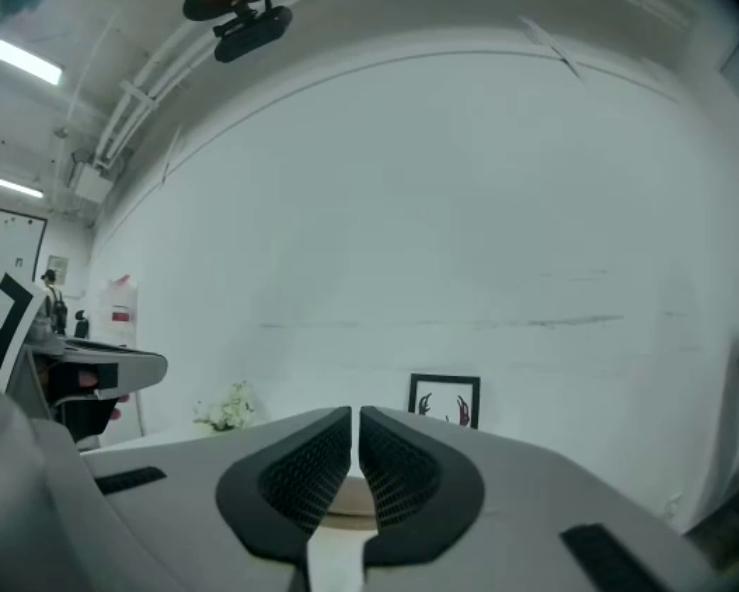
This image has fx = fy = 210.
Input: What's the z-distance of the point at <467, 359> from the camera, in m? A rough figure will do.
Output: 0.44 meters
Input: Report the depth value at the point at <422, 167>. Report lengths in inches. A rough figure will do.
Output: 21 inches
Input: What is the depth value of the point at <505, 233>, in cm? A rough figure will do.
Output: 46 centimeters
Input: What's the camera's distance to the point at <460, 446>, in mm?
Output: 62 millimeters
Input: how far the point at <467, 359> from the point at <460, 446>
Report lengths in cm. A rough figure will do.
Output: 44 centimeters
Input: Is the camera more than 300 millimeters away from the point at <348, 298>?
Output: Yep
